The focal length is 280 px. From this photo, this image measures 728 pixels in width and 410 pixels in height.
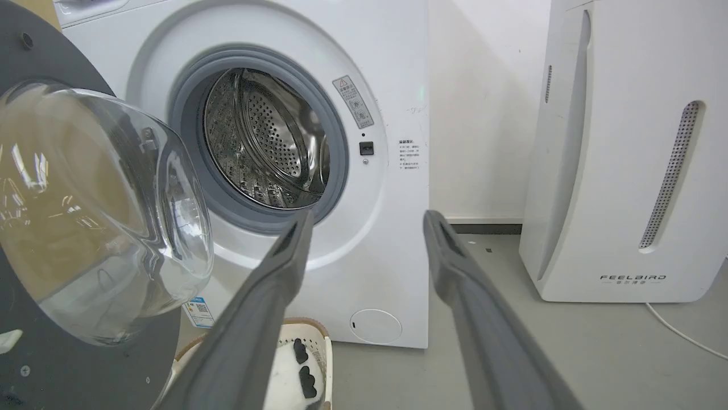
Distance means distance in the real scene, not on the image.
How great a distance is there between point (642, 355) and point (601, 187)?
37.2 centimetres

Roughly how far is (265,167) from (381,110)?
1.924 ft

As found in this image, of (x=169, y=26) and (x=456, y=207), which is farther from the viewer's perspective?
(x=456, y=207)

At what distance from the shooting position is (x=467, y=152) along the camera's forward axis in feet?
2.997

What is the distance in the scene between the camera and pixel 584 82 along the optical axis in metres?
0.501

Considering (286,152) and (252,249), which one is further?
(286,152)

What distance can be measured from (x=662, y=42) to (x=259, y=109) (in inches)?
35.68

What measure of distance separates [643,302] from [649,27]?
24.21 inches

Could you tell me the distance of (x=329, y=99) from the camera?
43.3 centimetres

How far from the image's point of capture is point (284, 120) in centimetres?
84.1

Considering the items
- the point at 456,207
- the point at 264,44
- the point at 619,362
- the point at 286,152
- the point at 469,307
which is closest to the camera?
the point at 469,307

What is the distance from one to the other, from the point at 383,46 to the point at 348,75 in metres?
0.066

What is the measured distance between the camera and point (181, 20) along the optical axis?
0.414 m

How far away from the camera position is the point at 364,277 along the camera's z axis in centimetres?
54.8

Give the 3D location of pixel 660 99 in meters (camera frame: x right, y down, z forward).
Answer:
(0.522, -0.179, 0.464)

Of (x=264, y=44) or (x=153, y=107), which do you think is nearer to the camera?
(x=264, y=44)

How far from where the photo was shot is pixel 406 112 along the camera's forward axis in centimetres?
39.8

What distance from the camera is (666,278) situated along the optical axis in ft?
1.996

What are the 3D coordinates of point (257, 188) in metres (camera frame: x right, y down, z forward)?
(-0.311, -0.042, 0.831)

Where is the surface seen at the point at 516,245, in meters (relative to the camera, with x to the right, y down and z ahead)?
(0.524, 0.148, 0.948)

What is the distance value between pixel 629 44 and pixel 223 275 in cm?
88.4

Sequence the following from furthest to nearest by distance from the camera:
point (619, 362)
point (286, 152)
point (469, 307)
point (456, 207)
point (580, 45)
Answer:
1. point (456, 207)
2. point (286, 152)
3. point (619, 362)
4. point (580, 45)
5. point (469, 307)

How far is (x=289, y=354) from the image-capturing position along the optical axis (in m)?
0.528
